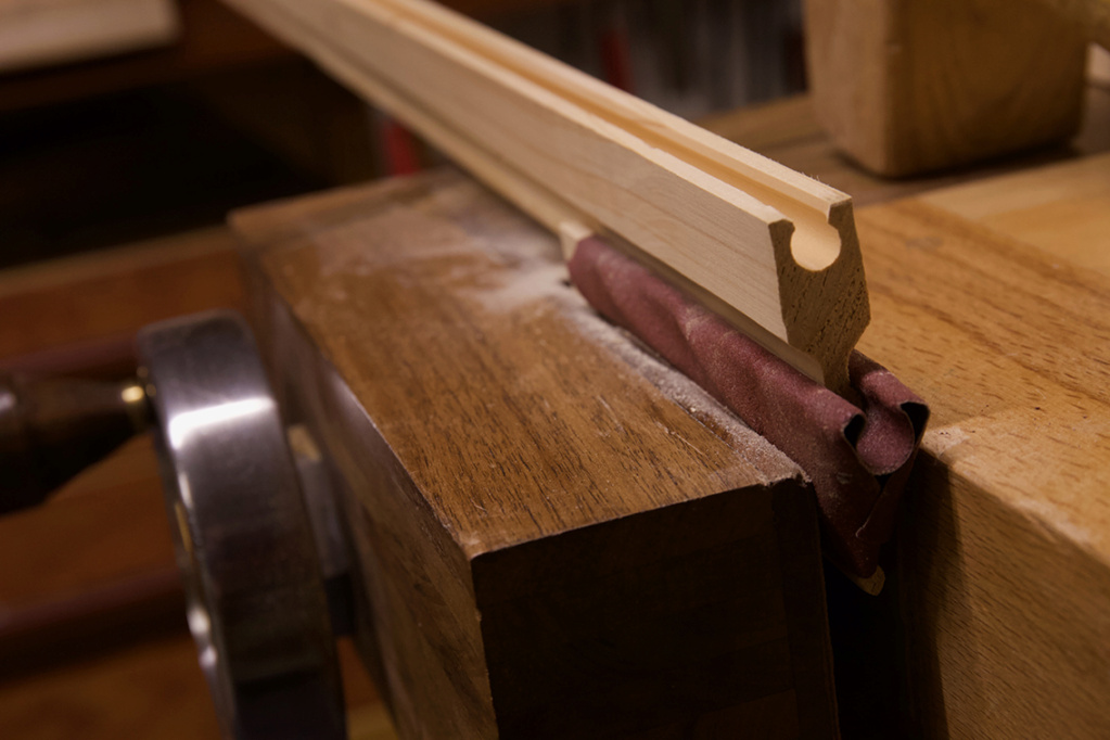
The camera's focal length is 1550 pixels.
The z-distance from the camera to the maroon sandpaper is 16 inches.
